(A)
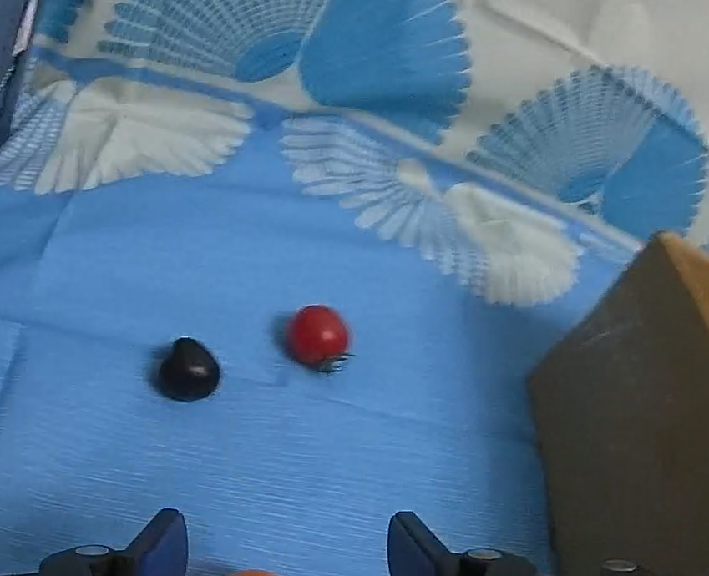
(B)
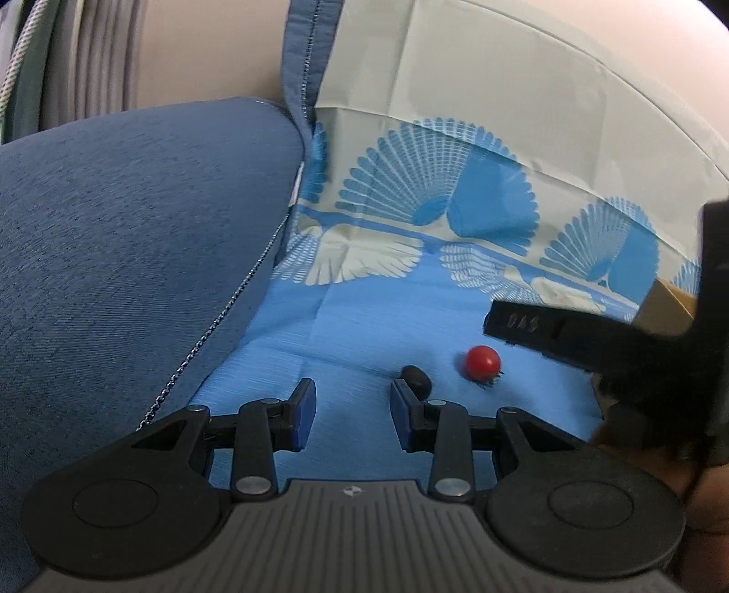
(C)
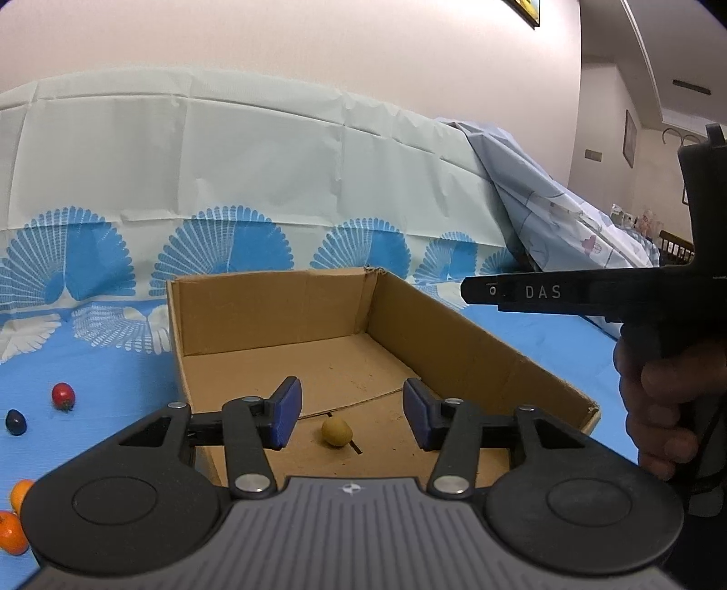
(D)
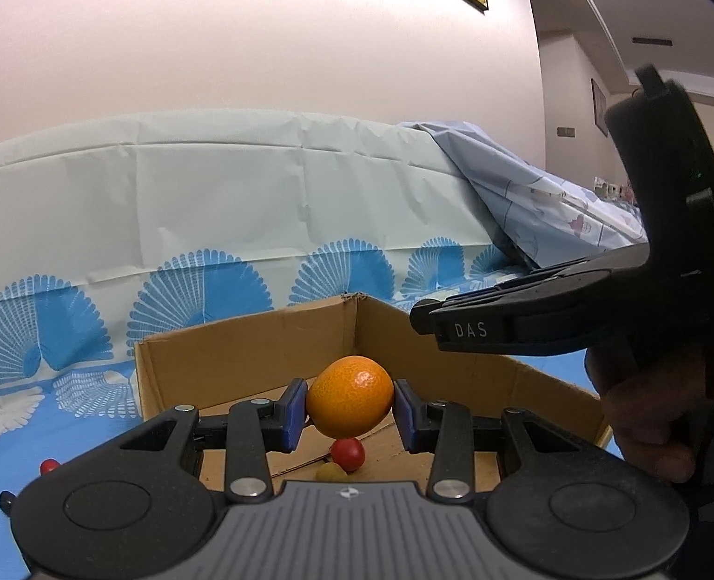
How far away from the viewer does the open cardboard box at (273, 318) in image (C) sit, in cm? 42 centimeters
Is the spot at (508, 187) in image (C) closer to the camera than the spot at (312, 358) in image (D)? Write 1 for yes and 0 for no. 0
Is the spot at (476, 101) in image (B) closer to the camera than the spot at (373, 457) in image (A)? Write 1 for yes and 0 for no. 0
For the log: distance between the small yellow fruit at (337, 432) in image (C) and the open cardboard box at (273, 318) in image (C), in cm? 18 centimeters
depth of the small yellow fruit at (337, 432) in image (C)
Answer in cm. 30 centimeters
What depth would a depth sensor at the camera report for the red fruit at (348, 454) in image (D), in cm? 29 centimeters
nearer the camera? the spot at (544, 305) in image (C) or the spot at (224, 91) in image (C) The spot at (544, 305) in image (C)
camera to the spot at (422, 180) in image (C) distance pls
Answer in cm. 80 centimeters
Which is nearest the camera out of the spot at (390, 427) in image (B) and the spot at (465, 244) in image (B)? The spot at (390, 427) in image (B)
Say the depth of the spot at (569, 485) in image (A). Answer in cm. 32 centimeters
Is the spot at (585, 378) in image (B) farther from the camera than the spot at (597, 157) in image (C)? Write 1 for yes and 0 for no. 0
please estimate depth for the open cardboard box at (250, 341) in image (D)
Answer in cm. 38 centimeters
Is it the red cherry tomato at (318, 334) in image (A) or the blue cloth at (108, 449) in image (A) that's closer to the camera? The blue cloth
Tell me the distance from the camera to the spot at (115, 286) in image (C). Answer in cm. 46 centimeters
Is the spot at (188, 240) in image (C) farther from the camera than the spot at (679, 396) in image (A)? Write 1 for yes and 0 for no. 1
